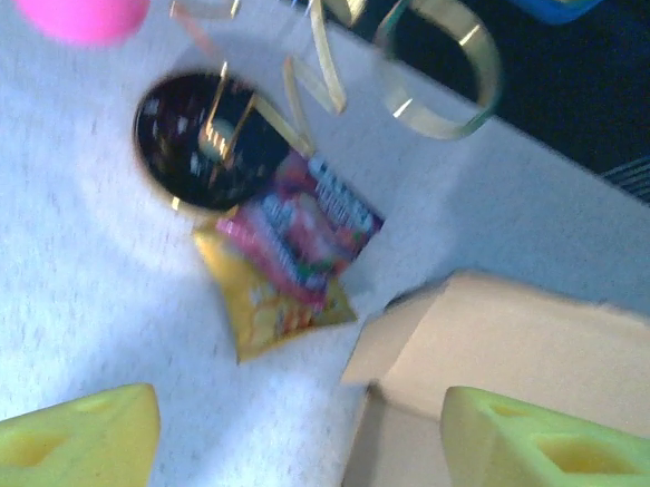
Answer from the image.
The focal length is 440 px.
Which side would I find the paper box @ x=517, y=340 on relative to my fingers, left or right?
right
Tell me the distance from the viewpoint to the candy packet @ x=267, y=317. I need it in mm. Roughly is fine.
roughly 389 mm
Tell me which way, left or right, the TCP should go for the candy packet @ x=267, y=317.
left
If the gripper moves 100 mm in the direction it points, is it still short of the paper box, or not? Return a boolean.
true
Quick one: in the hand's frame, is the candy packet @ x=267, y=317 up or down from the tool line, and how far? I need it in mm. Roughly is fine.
down by 157 mm
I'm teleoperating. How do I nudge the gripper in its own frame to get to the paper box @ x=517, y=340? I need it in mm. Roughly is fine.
right by 143 mm, then down by 108 mm, then forward by 160 mm
